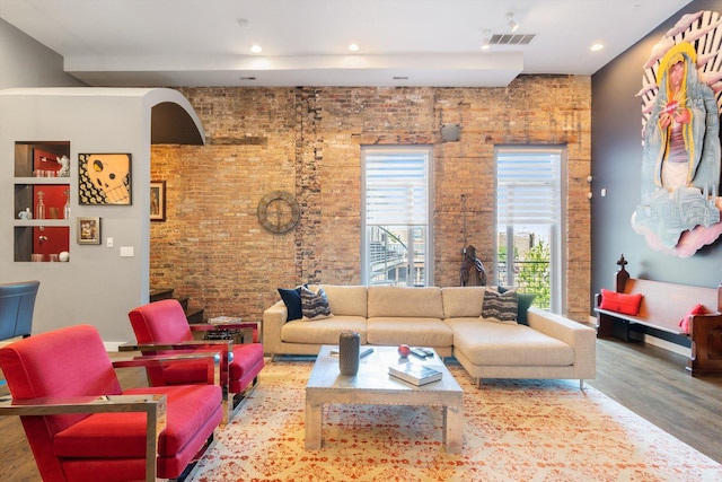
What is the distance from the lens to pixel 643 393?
3141 mm

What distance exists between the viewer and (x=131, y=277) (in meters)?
4.24

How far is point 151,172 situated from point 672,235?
7.47 metres

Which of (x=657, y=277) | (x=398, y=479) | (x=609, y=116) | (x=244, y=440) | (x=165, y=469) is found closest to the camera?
(x=165, y=469)

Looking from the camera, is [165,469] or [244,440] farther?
[244,440]

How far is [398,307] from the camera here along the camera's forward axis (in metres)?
4.32

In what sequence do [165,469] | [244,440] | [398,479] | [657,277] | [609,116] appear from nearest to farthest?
[165,469] < [398,479] < [244,440] < [657,277] < [609,116]

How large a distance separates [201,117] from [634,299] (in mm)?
6925

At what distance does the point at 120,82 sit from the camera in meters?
5.74

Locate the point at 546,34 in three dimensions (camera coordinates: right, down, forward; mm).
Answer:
(2484, -2764, 4723)

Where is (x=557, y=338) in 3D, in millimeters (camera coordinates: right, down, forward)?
(1859, 916, 3332)

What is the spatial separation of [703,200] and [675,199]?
1.12 ft

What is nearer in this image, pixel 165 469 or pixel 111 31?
pixel 165 469

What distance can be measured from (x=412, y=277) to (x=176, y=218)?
404 cm

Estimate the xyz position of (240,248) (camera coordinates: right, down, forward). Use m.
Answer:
(-1.99, 0.13, 5.85)

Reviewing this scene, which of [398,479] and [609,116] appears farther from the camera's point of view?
[609,116]

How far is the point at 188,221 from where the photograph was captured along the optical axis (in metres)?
5.82

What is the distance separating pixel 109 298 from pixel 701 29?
7.49 meters

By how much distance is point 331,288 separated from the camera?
4477 mm

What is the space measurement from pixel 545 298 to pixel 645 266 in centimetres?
157

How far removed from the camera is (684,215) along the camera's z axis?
409 centimetres

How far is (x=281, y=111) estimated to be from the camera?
19.2ft

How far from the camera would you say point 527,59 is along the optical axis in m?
5.36
